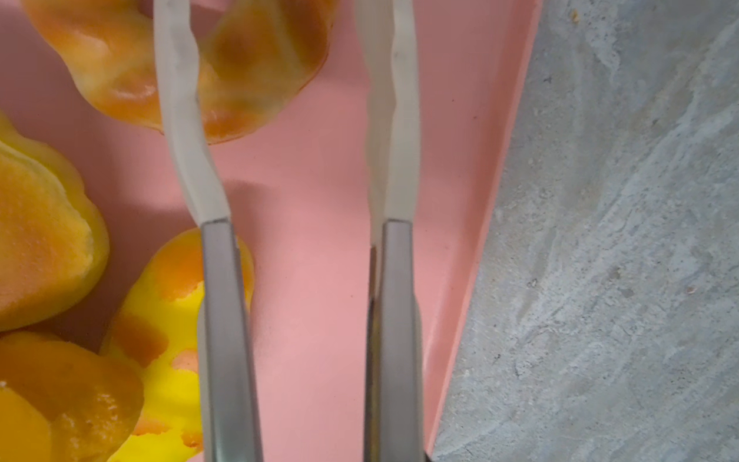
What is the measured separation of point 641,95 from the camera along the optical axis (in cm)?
19.4

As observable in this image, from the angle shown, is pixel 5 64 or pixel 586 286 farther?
pixel 586 286

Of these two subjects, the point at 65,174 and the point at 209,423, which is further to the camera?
the point at 65,174

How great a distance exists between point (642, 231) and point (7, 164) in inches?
10.17

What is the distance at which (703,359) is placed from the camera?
0.236 meters

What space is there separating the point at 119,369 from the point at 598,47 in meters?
0.218

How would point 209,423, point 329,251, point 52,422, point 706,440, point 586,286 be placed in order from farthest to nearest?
point 706,440 → point 586,286 → point 329,251 → point 52,422 → point 209,423

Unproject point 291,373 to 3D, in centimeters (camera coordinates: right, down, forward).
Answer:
(-3.8, 6.4, 18.3)

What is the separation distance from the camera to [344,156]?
167 millimetres

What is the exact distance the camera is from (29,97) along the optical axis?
136 mm

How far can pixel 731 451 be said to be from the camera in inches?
10.08

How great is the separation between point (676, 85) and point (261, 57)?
18.1 cm

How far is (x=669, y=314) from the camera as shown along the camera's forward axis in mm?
224

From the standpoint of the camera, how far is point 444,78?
169mm

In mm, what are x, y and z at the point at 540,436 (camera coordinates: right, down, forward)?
(90, 105, 226)

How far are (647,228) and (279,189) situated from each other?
0.176 metres

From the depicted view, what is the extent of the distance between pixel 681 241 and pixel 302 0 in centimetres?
20.6

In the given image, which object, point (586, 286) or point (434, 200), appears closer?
point (434, 200)

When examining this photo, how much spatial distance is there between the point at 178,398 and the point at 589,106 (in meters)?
0.203

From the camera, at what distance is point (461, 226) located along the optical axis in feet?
0.604

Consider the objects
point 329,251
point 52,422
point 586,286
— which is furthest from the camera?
point 586,286

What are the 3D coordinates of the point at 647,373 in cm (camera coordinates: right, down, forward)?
(14.5, 7.2, 23.1)

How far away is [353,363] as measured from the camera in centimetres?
18.9
